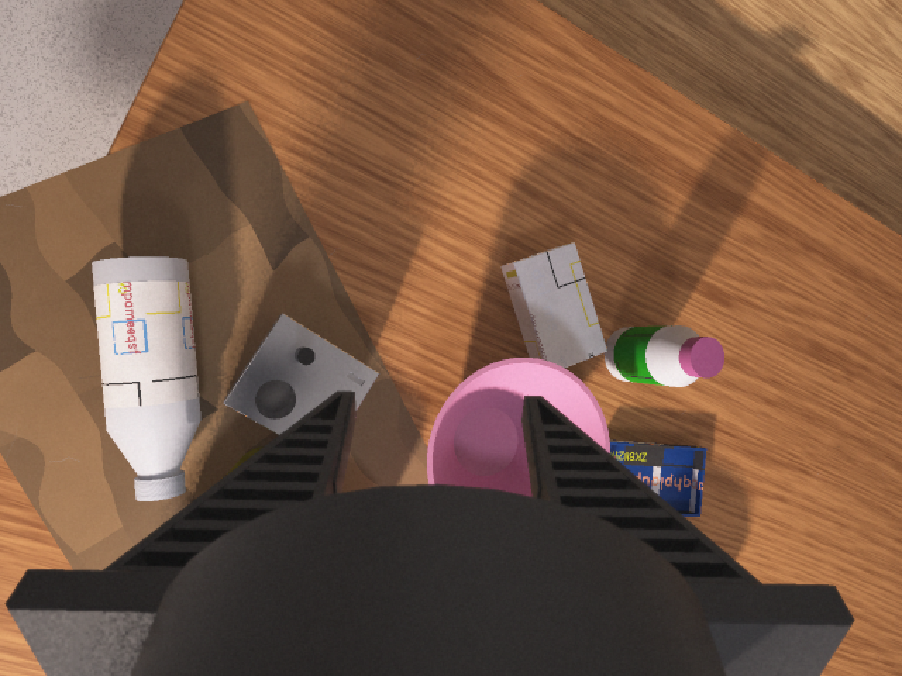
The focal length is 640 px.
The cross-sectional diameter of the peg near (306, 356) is 0.011 metres.
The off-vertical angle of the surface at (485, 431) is 90°.
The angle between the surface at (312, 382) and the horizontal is 0°.
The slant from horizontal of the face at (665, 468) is 0°.
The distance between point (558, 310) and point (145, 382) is 0.301 metres.
